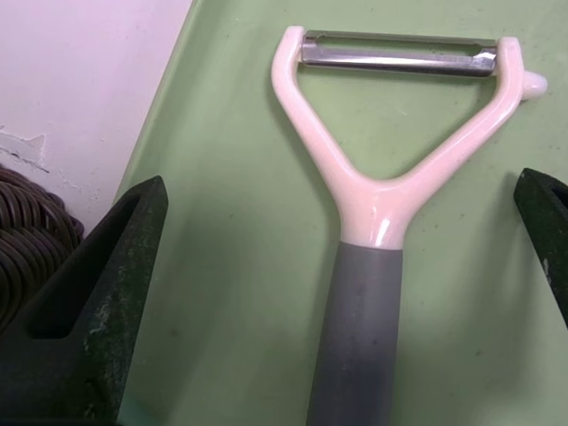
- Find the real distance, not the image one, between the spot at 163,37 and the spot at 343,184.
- Just about 7.2cm.
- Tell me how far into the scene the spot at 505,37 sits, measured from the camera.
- The camera is 12.0cm from the spot at 505,37.
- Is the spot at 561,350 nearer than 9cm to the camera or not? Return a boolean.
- false
